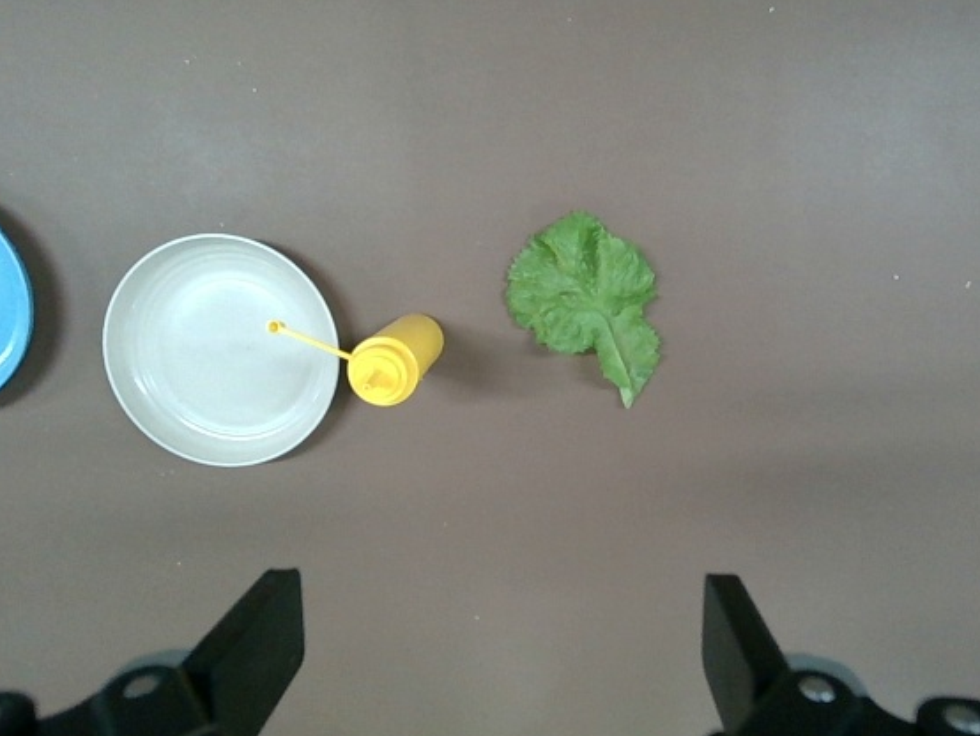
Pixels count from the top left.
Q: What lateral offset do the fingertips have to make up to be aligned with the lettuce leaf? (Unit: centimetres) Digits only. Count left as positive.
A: -4.0
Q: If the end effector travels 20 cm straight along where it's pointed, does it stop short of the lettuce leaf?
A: yes
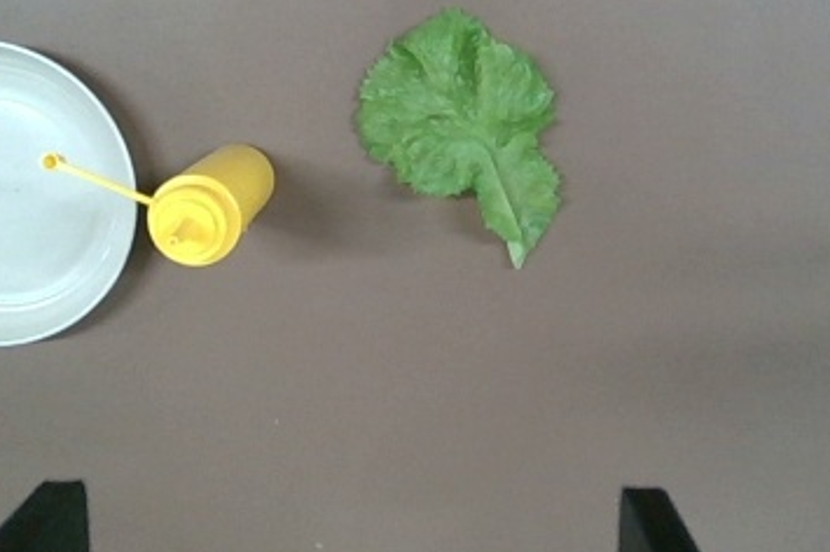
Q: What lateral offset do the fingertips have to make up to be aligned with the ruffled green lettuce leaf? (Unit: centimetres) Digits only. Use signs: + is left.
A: -4.3
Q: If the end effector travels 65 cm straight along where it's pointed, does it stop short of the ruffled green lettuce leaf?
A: no
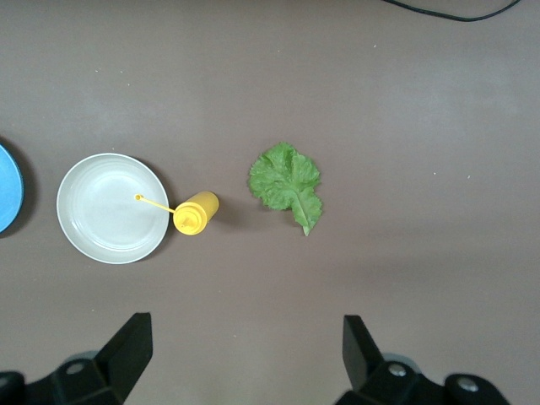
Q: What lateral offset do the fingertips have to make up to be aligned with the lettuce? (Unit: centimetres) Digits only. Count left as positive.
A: -4.1
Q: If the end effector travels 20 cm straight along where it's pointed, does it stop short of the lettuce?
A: yes
